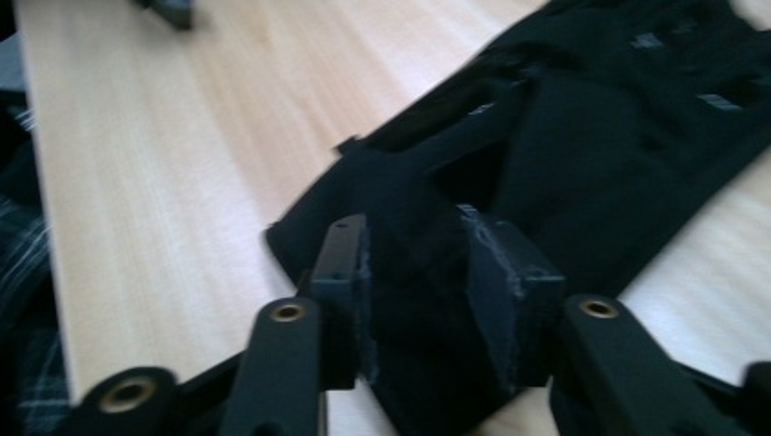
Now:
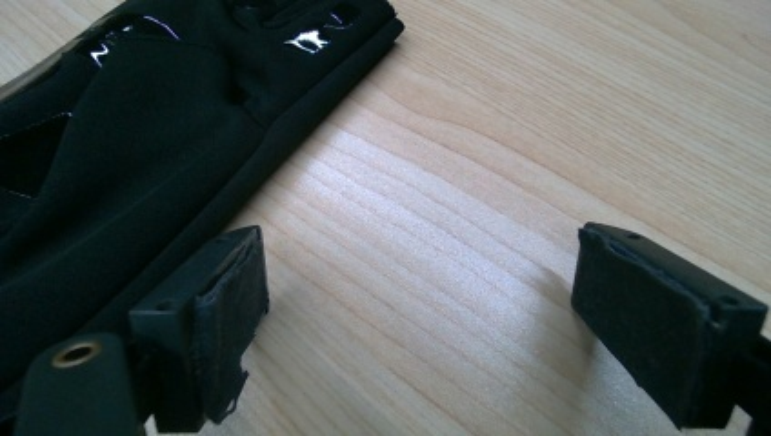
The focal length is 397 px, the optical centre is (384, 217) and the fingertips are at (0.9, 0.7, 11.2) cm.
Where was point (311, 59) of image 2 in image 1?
[729, 116]
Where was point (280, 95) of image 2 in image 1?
[703, 149]
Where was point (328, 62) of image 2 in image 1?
[746, 123]
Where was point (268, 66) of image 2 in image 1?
[685, 114]
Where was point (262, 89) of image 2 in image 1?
[678, 139]
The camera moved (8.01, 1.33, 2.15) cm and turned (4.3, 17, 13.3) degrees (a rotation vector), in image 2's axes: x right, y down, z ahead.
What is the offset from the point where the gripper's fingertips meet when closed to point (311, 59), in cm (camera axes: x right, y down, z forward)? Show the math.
Same point in image 1: (729, 116)
Lens distortion: small
With the camera's turn undone = (729, 116) rotated by (-4.3, -17, -13.3) degrees = (536, 111)
Shift in x = 536 - 311 = 225 px
Pixels from centre = 536 - 384 = 152 px
Depth = (focal length · move right - pixels from centre · move ahead) / shift = (397 · 8.01 - 152 · 2.15) / 225 = (3179.97 - 326.8) / 225 = 2853.17 / 225 = 12.7 cm
Right of the camera = (x - centre x) · depth / focal length = (311 - 384) · 12.7 / 397 = -2.3 cm
Down from the camera = (y - centre y) · depth / focal length = (59 - 217) · 12.7 / 397 = -5.1 cm
From the fingertips = (right, down, depth) - fingertips = (-2.3, -5.1, 12.7) - (0.9, 0.7, 11.2) = (-3.2, -5.8, 1.5) cm
Between the fingers? no
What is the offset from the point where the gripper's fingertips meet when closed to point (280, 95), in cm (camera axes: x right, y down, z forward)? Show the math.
Same point in image 1: (703, 149)
Lens distortion: small
With the camera's turn undone = (703, 149) rotated by (-4.3, -17, -13.3) degrees = (525, 140)
Shift in x = 525 - 280 = 245 px
Pixels from centre = 525 - 384 = 141 px
Depth = (focal length · move right - pixels from centre · move ahead) / shift = (397 · 8.01 - 141 · 2.15) / 245 = (3179.97 - 303.15) / 245 = 2876.82 / 245 = 11.7 cm
Right of the camera = (x - centre x) · depth / focal length = (280 - 384) · 11.7 / 397 = -3.1 cm
Down from the camera = (y - centre y) · depth / focal length = (95 - 217) · 11.7 / 397 = -3.6 cm
From the fingertips = (right, down, depth) - fingertips = (-3.1, -3.6, 11.7) - (0.9, 0.7, 11.2) = (-4.0, -4.3, 0.5) cm
Between the fingers? no
